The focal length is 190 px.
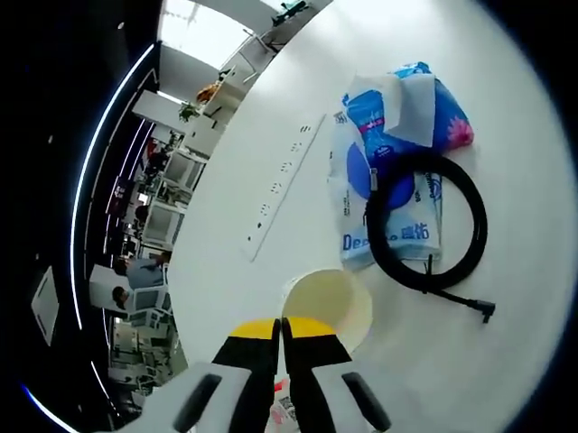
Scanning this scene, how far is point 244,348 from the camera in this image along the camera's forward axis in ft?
0.24

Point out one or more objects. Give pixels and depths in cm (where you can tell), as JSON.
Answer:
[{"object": "pale yellow paper cup", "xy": [331, 305], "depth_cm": 12.9}, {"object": "round white tabletop", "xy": [506, 360]}, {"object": "black coiled cable", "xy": [426, 221]}]

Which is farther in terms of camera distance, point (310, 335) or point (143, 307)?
point (143, 307)

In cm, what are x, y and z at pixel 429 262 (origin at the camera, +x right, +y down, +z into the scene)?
(11.8, 2.8, 12.5)

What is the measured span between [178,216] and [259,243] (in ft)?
6.96

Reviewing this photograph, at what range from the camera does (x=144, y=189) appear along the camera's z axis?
2850 mm

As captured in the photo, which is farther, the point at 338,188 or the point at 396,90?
the point at 338,188

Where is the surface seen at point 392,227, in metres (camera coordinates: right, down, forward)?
(0.103, -0.001, 0.166)

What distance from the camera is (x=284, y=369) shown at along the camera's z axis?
21.8 centimetres

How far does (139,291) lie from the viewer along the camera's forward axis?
63.53 inches

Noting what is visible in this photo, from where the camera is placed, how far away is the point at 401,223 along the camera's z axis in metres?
0.16

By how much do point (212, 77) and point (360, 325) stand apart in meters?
5.32

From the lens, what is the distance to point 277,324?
10.0 centimetres

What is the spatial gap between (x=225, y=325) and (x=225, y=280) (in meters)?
0.10

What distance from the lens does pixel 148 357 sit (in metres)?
2.34

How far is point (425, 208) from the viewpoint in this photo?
0.15 meters

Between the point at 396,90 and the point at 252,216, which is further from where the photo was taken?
the point at 252,216

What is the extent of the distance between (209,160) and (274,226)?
2.069ft
